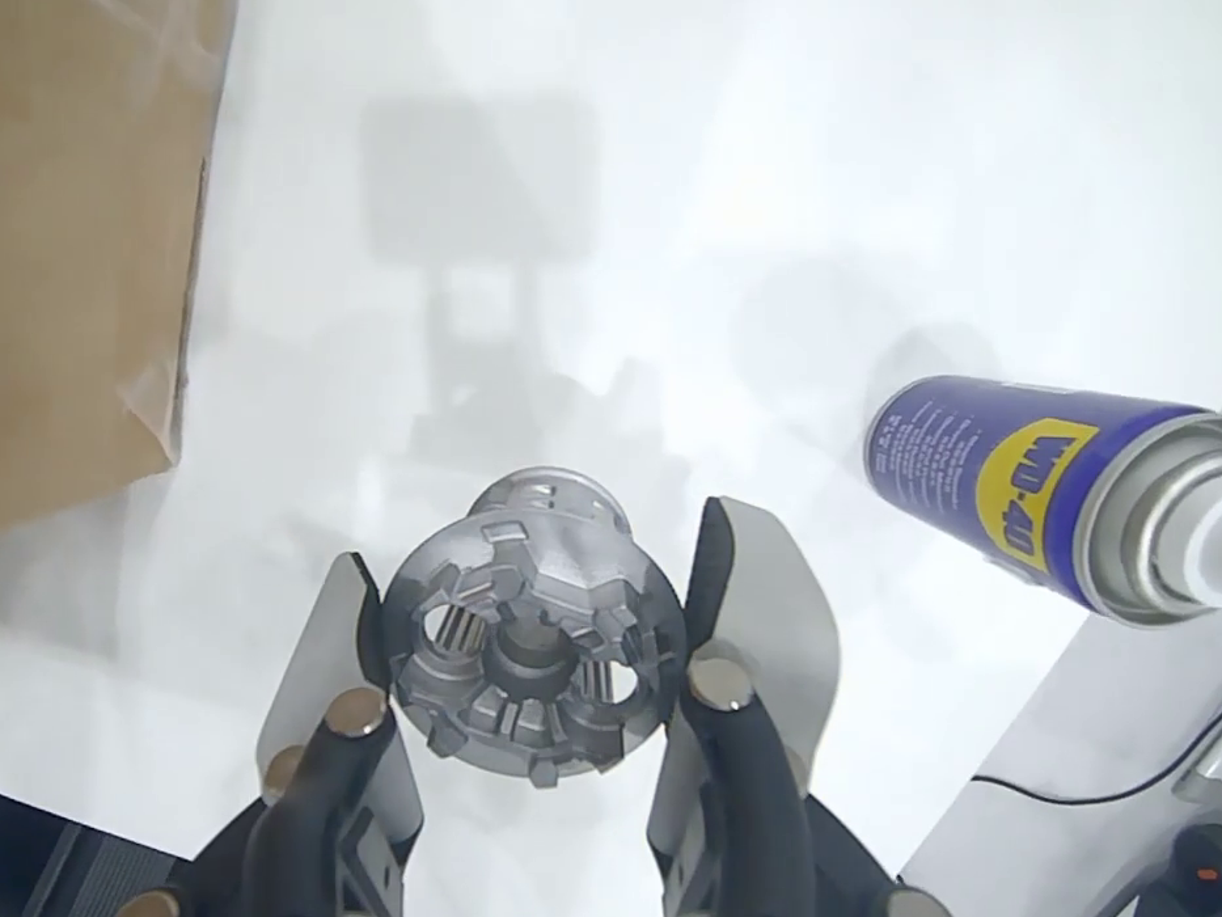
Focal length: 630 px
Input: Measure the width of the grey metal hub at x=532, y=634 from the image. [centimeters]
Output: 5
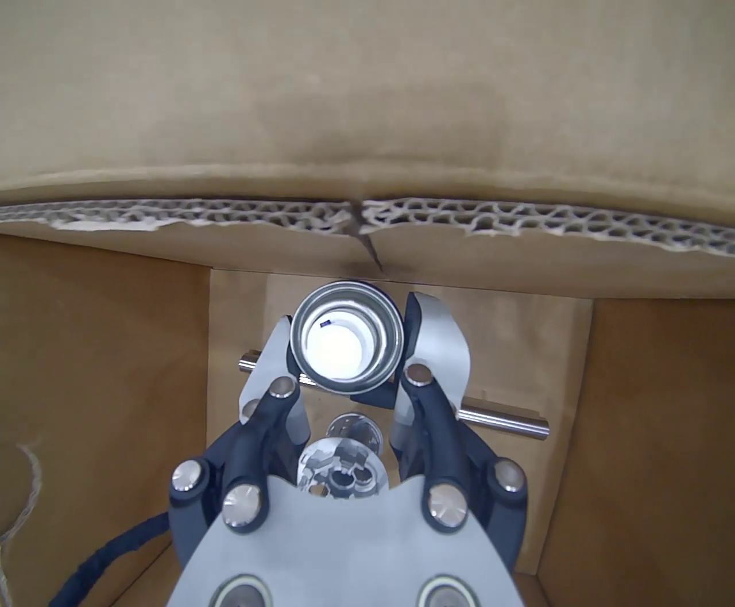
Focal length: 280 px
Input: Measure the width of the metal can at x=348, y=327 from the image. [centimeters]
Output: 4
